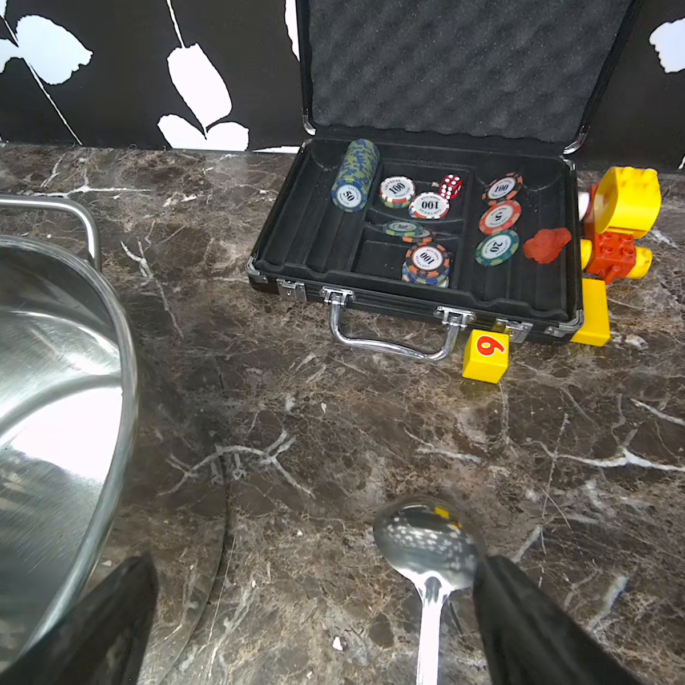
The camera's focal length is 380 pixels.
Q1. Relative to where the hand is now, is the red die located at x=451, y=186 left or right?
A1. right

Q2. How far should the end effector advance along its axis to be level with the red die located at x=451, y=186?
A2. 36.3 cm

